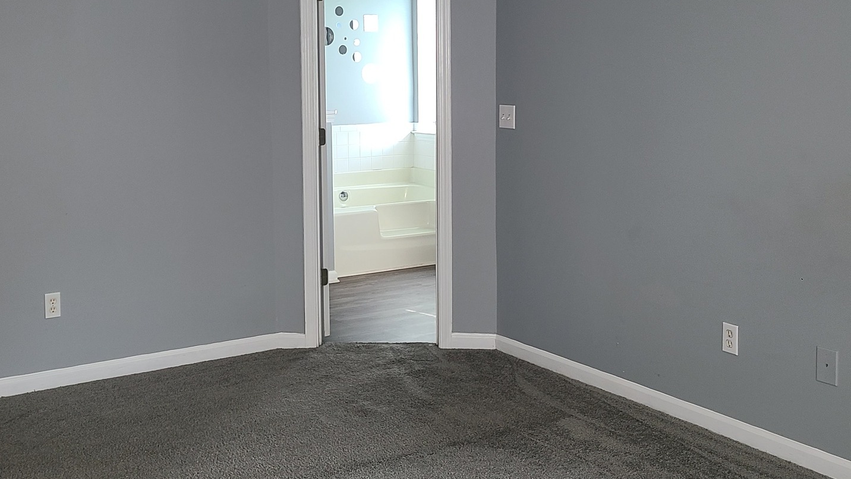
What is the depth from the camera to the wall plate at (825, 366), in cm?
360.0
